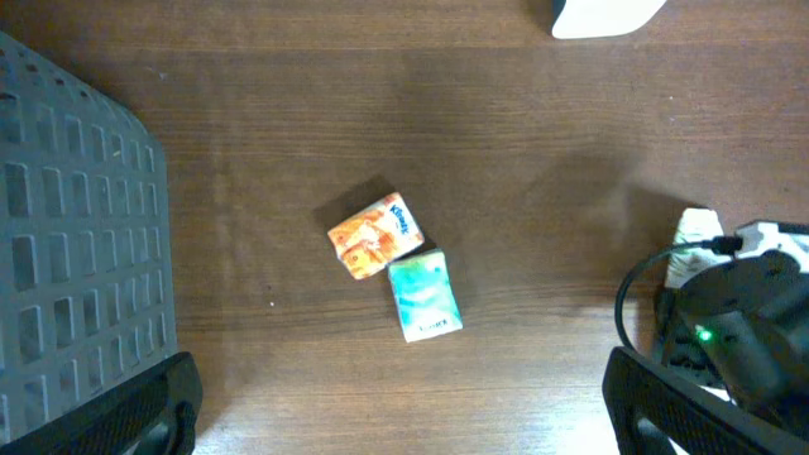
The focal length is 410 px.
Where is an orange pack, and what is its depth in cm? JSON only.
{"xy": [377, 235], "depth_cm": 37.5}
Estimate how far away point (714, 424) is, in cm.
6.2
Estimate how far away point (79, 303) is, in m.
0.246
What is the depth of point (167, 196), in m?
0.390
